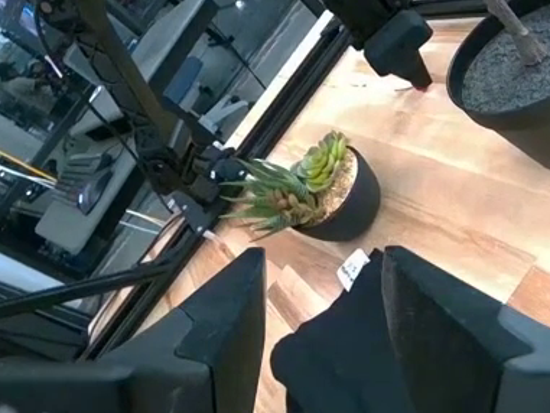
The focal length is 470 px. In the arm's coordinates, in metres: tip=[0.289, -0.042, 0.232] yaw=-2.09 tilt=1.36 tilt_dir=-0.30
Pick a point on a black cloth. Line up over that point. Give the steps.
Black cloth: pixel (357, 344)
Going straight down, the gripper lands: below the picture
Gap right in the picture ≈ -0.145 m
Gap up in the picture ≈ 0.144 m
Picture right, in the arm's axes = (cos(yaw), sin(yaw)) = (cos(-2.09), sin(-2.09)) = (-0.496, -0.868)
Picture up, in the arm's axes = (-sin(yaw), cos(yaw)) = (0.868, -0.496)
Move = gap right * picture right + gap up * picture up = -0.145 * (-0.496, -0.868) + 0.144 * (0.868, -0.496) = (0.197, 0.054) m
Goal = tip + move = (0.289, -0.042) + (0.197, 0.054) = (0.486, 0.012) m
Distance to move = sqrt(0.197^2 + 0.054^2) = 0.204 m
Already lined up (within 0.02 m)? 0.204 >= 0.02, so no
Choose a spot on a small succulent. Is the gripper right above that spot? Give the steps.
Small succulent: pixel (312, 184)
Going straight down, the gripper lands: below the picture
Gap right in the picture ≈ -0.132 m
Gap up in the picture ≈ 0.290 m
Picture right, in the arm's axes = (cos(yaw), sin(yaw)) = (cos(-2.09), sin(-2.09)) = (-0.496, -0.868)
Picture up, in the arm's axes = (-sin(yaw), cos(yaw)) = (0.868, -0.496)
Move = gap right * picture right + gap up * picture up = -0.132 * (-0.496, -0.868) + 0.290 * (0.868, -0.496) = (0.317, -0.029) m
Goal = tip + move = (0.289, -0.042) + (0.317, -0.029) = (0.606, -0.071) m
Distance to move = sqrt(0.317^2 + (-0.029)^2) = 0.318 m
Lined up (within 0.02 m)? 0.318 >= 0.02, so no
